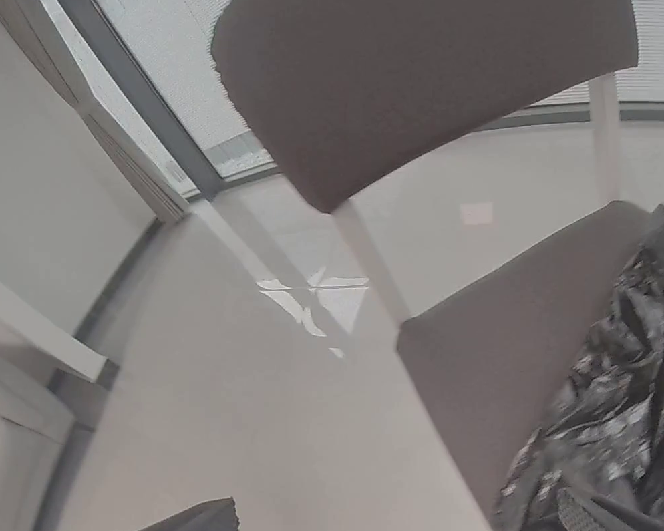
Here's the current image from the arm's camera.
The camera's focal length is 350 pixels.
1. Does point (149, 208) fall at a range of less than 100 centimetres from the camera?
No
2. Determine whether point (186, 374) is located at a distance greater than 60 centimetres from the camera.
Yes
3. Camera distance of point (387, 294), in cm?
The distance from the camera to point (387, 294) comes out to 38.3 centimetres.
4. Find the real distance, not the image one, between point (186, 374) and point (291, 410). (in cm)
A straight line from point (186, 374) to point (291, 410) would be 53.2 centimetres long.
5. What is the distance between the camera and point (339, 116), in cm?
The distance from the camera to point (339, 116) comes out to 25.5 centimetres.
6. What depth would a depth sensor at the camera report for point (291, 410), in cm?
By my estimate, point (291, 410) is 87.8 centimetres from the camera.
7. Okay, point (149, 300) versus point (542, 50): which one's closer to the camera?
In this photo, of point (149, 300) and point (542, 50), the one closer to the camera is point (542, 50).
